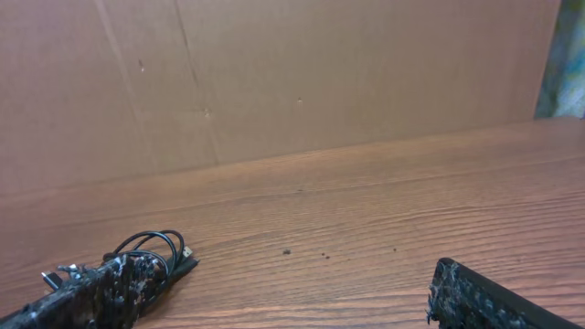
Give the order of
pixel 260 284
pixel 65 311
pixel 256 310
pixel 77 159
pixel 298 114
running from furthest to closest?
1. pixel 77 159
2. pixel 298 114
3. pixel 260 284
4. pixel 256 310
5. pixel 65 311

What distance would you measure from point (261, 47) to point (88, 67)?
341 millimetres

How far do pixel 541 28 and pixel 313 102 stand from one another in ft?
1.448

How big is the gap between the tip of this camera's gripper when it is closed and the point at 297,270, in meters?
0.260

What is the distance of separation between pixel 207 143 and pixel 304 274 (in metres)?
0.398

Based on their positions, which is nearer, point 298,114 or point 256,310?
point 256,310

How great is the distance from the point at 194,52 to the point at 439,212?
1.637ft

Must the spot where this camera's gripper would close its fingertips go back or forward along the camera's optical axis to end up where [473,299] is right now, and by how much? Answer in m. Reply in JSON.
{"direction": "back", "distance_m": 0.020}

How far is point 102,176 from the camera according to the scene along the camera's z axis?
67.0 cm

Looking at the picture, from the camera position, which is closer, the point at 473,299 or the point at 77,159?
the point at 473,299

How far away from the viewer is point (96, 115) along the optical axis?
611 millimetres

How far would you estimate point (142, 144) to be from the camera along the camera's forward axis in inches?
25.13

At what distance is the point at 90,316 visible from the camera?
70mm

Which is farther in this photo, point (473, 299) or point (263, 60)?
point (263, 60)

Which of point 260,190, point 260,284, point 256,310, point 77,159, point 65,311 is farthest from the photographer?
point 77,159

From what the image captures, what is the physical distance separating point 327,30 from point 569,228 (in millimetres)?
455

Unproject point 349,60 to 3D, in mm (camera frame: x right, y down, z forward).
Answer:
(114, -196, 568)

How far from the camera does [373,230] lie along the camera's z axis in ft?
1.249

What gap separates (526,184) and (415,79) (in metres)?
0.271

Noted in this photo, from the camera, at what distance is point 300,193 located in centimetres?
49.2

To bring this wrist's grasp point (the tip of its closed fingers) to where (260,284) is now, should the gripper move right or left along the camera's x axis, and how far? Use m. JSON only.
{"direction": "left", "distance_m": 0.032}

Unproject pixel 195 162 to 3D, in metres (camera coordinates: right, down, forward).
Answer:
(-0.210, -0.002, 0.656)

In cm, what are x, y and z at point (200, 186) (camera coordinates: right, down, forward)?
(-17.2, 4.6, 57.0)

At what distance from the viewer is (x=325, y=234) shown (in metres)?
0.388

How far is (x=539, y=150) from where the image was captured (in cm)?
49.9

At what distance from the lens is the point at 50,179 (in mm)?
672

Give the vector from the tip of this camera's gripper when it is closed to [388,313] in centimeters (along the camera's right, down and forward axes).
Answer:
(9.1, 10.5, 17.8)
